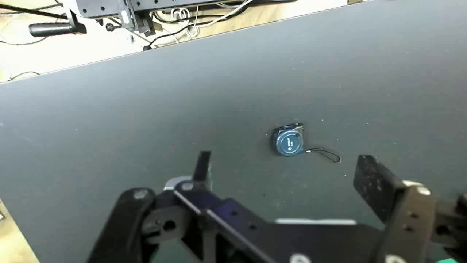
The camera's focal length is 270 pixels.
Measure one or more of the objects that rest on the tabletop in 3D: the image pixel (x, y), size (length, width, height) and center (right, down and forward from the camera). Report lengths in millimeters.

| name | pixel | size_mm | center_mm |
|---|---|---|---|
| blue tape measure | [288, 140] | [138, 64, 35] | [149, 17, 556] |

